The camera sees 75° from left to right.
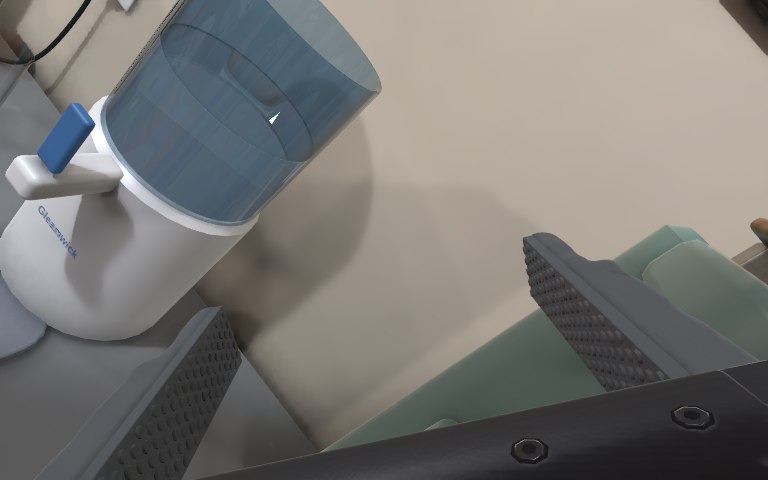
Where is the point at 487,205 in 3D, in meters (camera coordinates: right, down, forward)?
(0.106, -0.035, 0.509)

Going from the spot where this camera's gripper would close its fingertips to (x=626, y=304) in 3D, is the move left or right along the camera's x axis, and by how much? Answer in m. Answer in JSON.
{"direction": "right", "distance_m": 0.058}

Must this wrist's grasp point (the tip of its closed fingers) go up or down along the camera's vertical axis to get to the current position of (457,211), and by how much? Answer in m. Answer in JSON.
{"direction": "up", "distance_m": 0.052}

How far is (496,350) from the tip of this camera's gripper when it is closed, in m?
0.22

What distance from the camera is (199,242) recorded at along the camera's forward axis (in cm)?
42.9

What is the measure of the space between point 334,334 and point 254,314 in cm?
11.1

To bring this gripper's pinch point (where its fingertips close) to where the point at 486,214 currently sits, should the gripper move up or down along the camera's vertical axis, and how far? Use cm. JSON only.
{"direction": "up", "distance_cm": 4.9}

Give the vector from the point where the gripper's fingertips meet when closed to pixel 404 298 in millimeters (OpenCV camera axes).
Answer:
(25, 43, 374)

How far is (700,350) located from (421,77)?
1.492 ft

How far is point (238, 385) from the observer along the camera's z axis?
589 mm

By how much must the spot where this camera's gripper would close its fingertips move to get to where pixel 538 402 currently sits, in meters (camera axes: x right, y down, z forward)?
(0.107, 0.088, 0.156)

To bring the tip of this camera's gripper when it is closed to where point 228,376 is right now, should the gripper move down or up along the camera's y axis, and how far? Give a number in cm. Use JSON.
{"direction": "down", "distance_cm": 2.5}

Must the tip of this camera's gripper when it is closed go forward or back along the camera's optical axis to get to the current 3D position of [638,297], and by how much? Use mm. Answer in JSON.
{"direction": "back", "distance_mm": 68}

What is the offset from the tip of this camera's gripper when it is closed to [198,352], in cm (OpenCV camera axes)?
(-5.6, 1.3, -2.8)

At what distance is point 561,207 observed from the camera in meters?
0.49

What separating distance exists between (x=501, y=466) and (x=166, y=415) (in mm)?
100

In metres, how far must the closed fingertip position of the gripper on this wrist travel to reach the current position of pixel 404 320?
0.39

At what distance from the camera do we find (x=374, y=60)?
51.9cm

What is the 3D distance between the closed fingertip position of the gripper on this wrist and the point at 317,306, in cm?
42.4

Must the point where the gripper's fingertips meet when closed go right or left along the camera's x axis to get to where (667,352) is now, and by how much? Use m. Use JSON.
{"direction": "right", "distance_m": 0.056}
